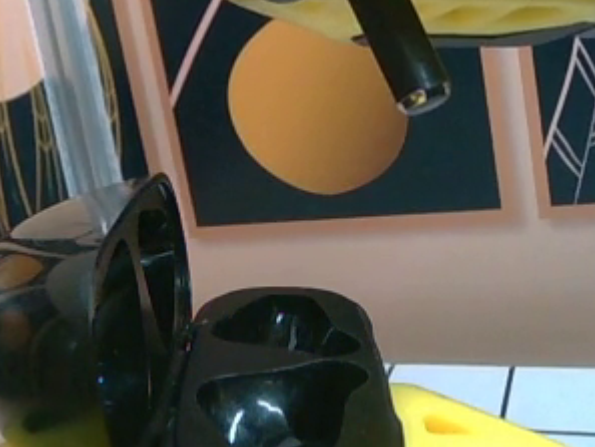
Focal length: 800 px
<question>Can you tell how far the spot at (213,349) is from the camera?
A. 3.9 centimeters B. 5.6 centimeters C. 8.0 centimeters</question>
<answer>C</answer>
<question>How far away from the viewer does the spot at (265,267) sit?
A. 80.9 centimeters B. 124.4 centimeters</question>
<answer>A</answer>
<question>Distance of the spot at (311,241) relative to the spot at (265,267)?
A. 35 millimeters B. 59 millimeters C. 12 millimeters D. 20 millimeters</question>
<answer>B</answer>
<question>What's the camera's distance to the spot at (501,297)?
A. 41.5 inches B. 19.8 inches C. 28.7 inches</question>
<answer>C</answer>
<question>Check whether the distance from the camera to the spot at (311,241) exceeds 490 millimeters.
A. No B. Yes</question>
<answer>B</answer>
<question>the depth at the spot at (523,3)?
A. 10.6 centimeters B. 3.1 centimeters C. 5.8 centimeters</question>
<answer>A</answer>
